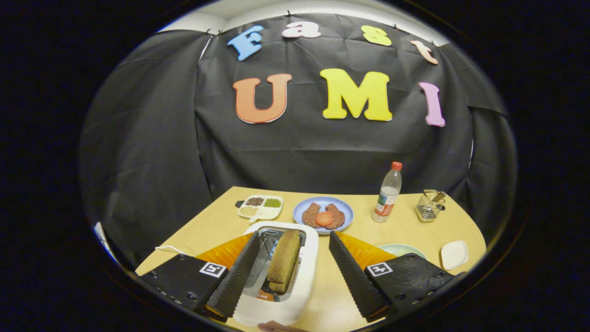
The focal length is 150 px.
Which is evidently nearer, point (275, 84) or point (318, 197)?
point (318, 197)

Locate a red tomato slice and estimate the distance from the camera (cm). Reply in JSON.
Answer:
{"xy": [324, 218], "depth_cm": 44.8}

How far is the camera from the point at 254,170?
0.78 meters

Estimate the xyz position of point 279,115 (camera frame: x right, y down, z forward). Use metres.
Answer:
(-0.101, -0.300, 0.697)

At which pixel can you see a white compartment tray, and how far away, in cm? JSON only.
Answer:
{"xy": [260, 207], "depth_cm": 52.5}

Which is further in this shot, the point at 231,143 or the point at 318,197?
the point at 231,143

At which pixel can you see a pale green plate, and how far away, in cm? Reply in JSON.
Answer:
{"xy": [401, 249], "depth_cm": 25.9}

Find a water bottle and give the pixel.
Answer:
[388,193]

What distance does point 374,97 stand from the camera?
607 mm

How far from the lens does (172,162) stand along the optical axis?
54.2cm

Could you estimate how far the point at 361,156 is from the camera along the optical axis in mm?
709

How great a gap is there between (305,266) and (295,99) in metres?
0.75

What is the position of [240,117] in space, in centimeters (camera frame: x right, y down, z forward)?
(-31.2, -31.3, 70.7)

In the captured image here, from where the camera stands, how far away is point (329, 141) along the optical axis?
717 mm

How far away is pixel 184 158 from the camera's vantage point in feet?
2.01

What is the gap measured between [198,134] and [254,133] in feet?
1.14

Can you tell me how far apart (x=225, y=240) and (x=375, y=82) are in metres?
1.00

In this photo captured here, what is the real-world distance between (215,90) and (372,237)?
1.07 m

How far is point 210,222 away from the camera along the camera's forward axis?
0.42m

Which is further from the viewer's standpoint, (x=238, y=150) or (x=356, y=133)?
(x=238, y=150)

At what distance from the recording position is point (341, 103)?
0.65m

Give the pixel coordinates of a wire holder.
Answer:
[429, 206]

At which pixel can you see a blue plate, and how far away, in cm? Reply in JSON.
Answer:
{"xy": [345, 210], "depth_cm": 50.2}
